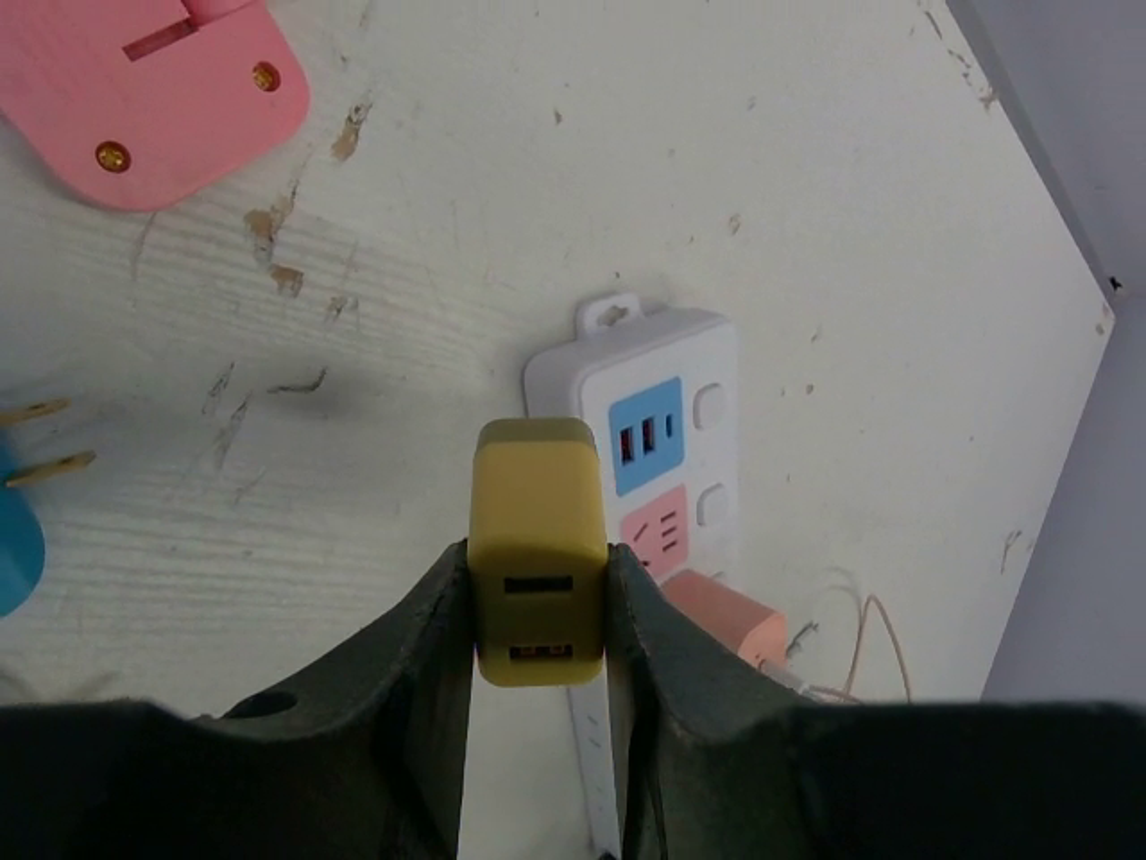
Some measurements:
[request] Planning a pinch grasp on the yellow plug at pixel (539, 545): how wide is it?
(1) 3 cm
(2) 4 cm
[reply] 1
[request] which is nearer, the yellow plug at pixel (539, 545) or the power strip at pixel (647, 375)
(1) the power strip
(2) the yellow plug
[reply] 2
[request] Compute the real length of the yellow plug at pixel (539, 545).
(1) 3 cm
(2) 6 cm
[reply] 2
